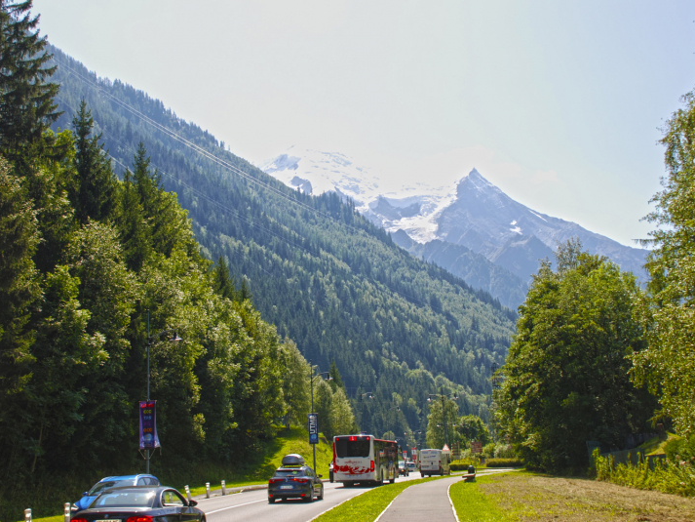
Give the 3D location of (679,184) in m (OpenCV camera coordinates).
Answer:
(14.66, -3.36, 25.41)

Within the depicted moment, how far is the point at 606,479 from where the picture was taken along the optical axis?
33.4m

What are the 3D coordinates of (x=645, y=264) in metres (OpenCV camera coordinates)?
(14.73, 0.19, 28.42)

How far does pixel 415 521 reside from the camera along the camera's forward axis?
1677cm

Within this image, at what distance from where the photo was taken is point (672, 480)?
23606mm

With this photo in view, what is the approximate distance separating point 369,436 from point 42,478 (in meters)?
21.0

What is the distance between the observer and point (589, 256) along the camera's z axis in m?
58.7

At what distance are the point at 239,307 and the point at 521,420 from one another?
33.8 m

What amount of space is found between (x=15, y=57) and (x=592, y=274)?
146ft

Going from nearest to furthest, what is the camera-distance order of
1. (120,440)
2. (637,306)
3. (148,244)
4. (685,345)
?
(685,345) → (637,306) → (120,440) → (148,244)

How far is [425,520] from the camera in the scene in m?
16.9

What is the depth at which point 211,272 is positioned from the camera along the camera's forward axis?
67.3 m

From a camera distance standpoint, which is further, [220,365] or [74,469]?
[220,365]

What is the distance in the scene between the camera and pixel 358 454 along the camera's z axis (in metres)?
39.7

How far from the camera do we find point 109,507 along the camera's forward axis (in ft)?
36.8

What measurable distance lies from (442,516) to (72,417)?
18.9 m

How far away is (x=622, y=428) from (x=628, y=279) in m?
10.8

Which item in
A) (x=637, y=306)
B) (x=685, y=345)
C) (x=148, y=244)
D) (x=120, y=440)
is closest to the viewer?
(x=685, y=345)

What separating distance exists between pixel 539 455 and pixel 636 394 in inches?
414

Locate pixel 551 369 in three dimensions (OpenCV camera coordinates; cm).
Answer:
(1516, 806, 4276)

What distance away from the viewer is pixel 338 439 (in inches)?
1550

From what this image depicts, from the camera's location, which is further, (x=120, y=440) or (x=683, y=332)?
(x=120, y=440)

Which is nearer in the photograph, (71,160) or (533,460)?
(71,160)
